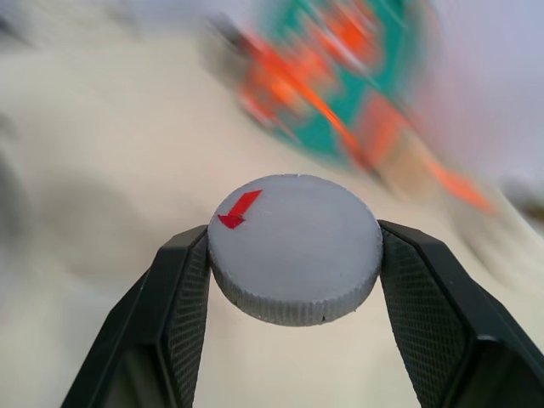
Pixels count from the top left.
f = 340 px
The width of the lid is two inches.
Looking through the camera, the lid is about four inches away.
